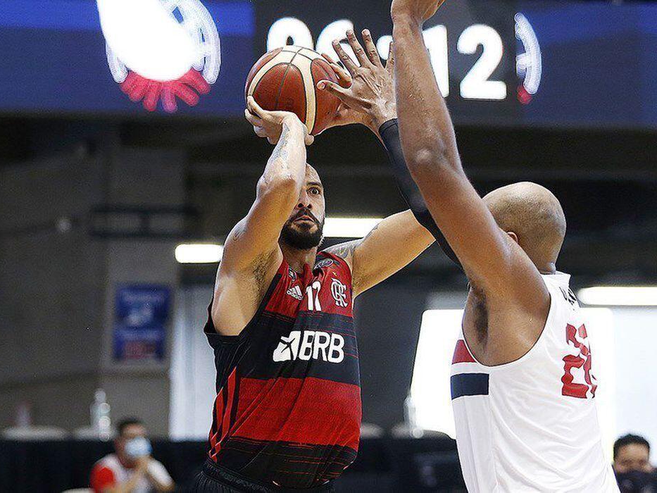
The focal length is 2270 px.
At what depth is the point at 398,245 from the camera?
8.65 metres

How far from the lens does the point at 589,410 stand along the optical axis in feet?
18.2

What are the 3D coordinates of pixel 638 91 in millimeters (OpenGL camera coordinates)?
(2475, 1235, -18140)

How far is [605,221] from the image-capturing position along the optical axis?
117 feet

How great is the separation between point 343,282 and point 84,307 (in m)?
20.4

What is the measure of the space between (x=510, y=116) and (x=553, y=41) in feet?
3.37

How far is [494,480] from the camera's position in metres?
5.33

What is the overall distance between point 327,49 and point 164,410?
1211 cm

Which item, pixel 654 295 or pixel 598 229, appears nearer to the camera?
pixel 598 229

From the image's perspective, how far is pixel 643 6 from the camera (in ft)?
60.1

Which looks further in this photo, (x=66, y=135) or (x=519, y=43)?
(x=66, y=135)

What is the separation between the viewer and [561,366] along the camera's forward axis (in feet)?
17.8

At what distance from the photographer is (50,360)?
30.0 m

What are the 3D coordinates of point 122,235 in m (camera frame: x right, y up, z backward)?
(-2.49, 0.13, -27.55)

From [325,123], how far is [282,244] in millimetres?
531

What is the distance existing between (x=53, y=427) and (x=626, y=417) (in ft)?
63.2

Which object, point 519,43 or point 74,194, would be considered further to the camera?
point 74,194

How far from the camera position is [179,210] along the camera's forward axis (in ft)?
90.7

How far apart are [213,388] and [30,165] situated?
15.6 metres

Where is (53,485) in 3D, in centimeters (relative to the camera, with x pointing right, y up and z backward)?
(-253, -220, -2100)

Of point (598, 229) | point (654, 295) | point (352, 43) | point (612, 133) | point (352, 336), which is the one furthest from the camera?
point (654, 295)

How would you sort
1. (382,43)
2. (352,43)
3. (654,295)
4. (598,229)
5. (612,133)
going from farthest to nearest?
(654,295) > (598,229) > (612,133) > (382,43) > (352,43)

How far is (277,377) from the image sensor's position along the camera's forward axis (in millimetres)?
7663
